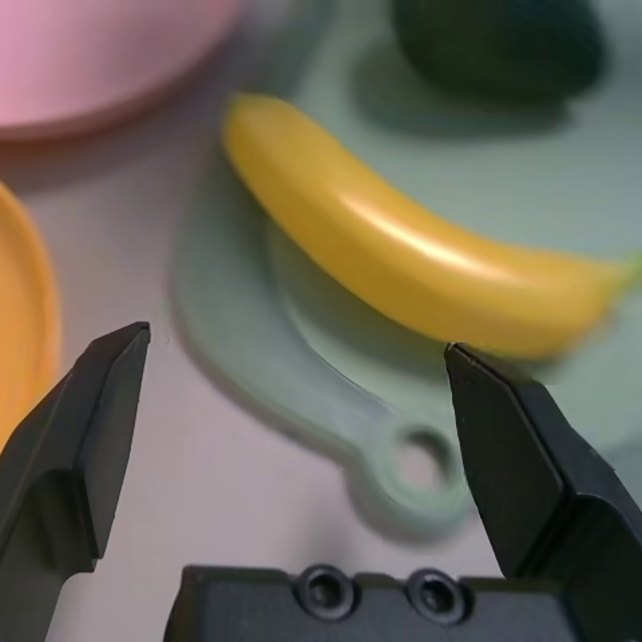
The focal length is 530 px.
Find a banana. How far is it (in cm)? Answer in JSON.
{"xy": [460, 286], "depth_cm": 15.4}
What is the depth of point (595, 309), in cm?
16.2
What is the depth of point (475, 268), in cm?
15.6
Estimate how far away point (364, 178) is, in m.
0.17
